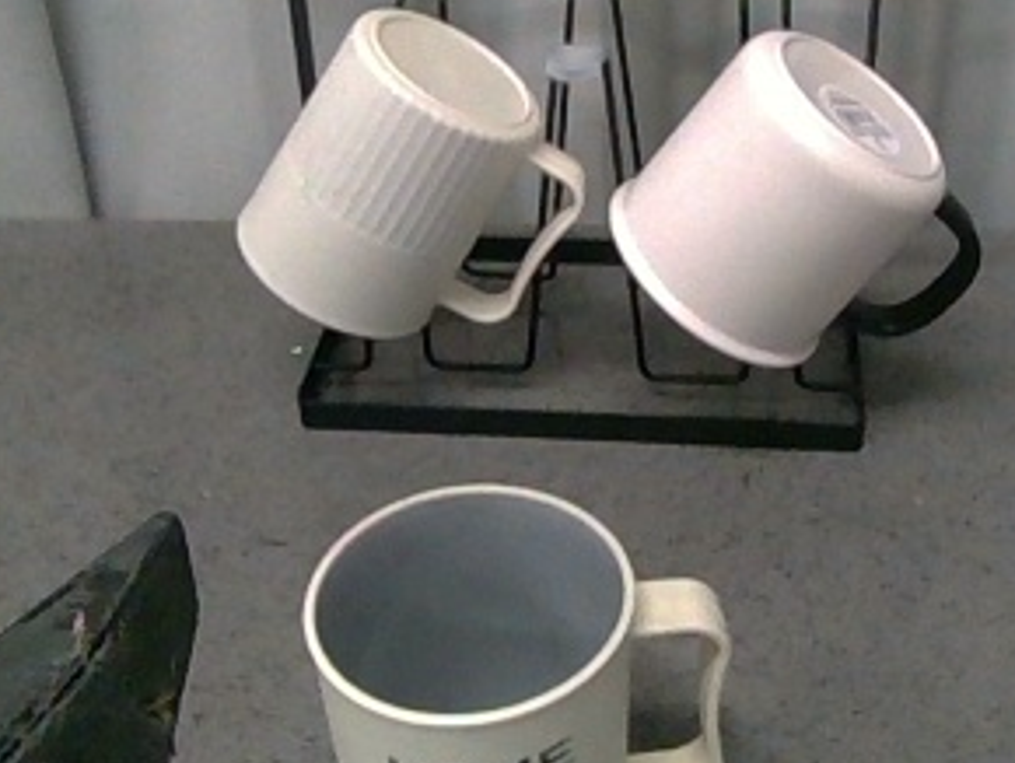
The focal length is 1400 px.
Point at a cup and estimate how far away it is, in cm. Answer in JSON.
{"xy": [477, 614], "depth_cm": 40.9}
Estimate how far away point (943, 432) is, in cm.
55.5
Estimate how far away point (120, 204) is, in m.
0.72
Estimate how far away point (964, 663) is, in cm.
45.2
